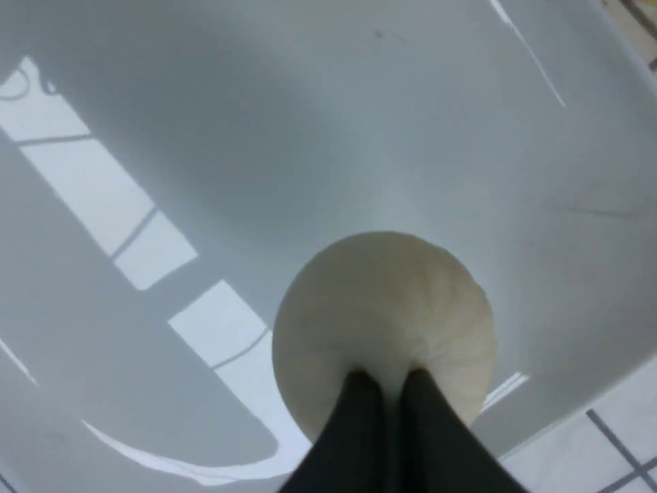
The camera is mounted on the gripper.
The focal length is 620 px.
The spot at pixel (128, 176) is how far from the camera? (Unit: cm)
22.4 cm.
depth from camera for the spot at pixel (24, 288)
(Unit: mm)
247 mm.
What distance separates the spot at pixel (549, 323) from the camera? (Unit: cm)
19.7 cm.
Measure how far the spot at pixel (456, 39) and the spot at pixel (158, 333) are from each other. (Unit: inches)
5.8 in.
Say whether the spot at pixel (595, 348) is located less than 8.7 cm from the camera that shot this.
No.
